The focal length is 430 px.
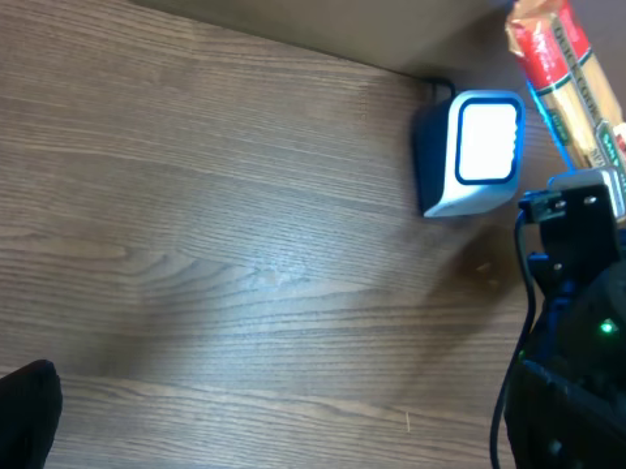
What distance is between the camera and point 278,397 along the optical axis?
42.5 cm

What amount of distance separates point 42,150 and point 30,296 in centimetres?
14.1

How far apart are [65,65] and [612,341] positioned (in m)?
0.505

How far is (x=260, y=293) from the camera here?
0.434m

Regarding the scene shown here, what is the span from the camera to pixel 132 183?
16.17 inches

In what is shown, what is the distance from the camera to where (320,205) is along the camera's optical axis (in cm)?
46.5

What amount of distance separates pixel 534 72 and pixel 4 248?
487 mm

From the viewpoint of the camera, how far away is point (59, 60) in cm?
40.6

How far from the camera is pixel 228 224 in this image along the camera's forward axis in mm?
433

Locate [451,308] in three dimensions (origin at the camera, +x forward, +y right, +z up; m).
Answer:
(0.494, 0.156, -0.084)

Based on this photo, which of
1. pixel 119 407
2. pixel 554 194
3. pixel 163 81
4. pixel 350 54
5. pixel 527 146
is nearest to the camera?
pixel 554 194

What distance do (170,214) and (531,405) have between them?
1.266 ft

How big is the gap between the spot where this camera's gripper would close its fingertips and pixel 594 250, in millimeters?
338

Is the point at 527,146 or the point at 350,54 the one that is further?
the point at 527,146

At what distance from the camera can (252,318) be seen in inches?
16.85

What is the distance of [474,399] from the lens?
48.7cm

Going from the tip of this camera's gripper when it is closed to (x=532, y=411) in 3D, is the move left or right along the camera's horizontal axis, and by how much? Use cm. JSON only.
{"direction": "right", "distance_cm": 5.0}

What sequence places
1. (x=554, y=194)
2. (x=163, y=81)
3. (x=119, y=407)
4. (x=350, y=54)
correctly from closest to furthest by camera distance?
(x=554, y=194) → (x=119, y=407) → (x=163, y=81) → (x=350, y=54)

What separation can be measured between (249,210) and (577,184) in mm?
288

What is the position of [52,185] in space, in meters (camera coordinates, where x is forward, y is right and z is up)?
(0.389, -0.252, 0.047)

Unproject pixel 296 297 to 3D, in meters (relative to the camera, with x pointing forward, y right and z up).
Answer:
(0.444, -0.018, -0.066)

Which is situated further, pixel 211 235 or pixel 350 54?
pixel 350 54

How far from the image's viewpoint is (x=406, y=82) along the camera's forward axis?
517mm

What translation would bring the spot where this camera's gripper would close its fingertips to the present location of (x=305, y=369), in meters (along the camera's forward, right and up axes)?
(0.342, 0.001, -0.105)

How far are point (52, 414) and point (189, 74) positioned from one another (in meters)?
0.418

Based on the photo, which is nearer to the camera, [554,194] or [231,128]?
[554,194]

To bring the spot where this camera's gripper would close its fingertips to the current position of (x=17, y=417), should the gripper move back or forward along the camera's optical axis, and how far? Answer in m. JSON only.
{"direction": "back", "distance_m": 0.018}
